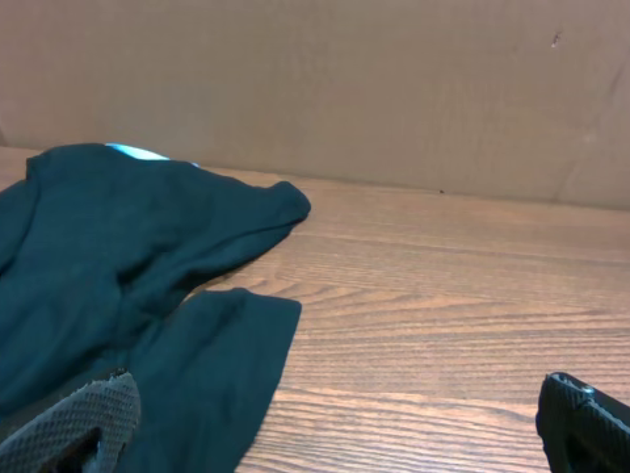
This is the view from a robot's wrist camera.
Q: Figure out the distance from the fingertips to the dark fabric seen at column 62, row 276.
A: 289 mm
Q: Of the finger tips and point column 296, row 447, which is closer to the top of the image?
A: the finger tips
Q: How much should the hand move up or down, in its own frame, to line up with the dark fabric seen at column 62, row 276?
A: down by 87 mm
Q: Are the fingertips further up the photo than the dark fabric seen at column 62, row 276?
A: no
